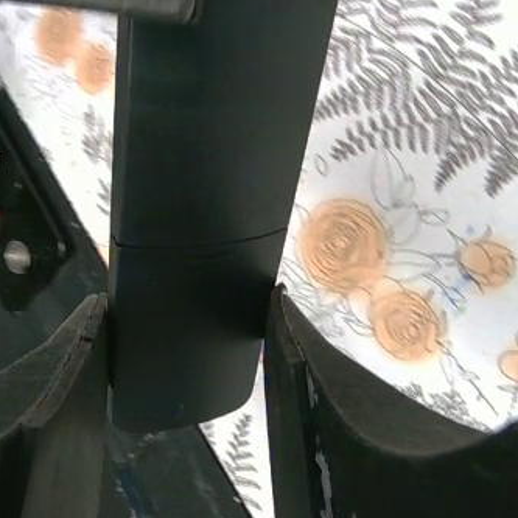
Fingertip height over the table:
4.9 in
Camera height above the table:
9.7 in
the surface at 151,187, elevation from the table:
6.2 in
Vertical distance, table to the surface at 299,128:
5.4 in
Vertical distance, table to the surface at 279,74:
5.8 in
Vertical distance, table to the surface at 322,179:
0.0 in
